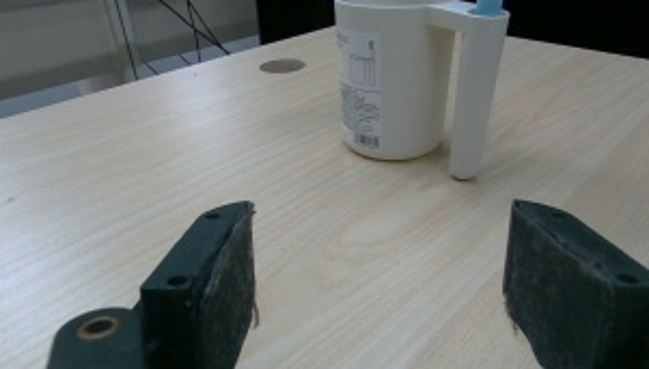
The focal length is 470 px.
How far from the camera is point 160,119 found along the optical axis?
38.3 cm

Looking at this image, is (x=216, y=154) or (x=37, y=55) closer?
(x=216, y=154)

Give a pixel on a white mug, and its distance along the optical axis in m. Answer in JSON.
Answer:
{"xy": [395, 72], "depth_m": 0.270}

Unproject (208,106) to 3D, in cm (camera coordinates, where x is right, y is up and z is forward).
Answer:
(-9.8, 6.5, 40.4)

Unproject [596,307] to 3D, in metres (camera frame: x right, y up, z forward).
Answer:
(0.042, -0.019, 0.069)

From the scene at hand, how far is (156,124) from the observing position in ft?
1.239

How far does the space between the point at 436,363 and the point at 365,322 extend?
0.110 ft

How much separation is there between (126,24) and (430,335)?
4.972 feet

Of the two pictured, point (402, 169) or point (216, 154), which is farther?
point (216, 154)

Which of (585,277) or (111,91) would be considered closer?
(585,277)

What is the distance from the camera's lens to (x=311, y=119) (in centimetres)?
37.3

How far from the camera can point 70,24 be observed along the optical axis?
1382mm

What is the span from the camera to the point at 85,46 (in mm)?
1428

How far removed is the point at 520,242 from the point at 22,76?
156.4 cm

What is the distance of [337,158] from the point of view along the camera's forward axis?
12.39 inches

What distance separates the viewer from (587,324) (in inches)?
2.79

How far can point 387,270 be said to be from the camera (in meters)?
0.218

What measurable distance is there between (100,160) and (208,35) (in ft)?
4.535
